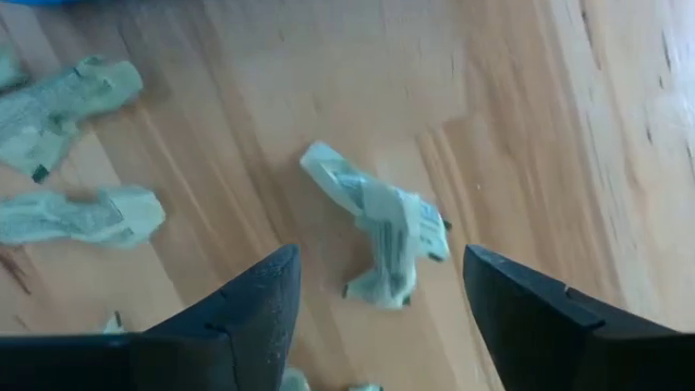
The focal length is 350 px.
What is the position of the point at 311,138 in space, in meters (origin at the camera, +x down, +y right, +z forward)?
(-0.020, -0.013, 0.128)

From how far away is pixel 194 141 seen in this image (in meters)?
0.127

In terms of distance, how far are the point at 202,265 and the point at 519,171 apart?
0.125 metres

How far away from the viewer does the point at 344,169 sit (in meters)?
0.128

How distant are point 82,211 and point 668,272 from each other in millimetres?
219

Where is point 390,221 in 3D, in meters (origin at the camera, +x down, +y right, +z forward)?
(0.009, 0.015, 0.122)

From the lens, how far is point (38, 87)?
114 millimetres

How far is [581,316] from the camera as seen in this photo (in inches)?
2.43

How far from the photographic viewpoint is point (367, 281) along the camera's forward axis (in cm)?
13.6

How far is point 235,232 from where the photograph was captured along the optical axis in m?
0.132

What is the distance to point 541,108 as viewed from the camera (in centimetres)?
12.8

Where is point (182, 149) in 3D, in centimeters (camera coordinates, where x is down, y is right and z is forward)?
(-1.6, -5.9, 12.7)

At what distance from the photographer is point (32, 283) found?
0.133 metres

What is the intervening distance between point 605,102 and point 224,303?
0.145 m

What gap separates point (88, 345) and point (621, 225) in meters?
0.167

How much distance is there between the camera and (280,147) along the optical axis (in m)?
0.128

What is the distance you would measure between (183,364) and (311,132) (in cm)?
9.4

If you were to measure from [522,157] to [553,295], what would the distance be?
0.074 m
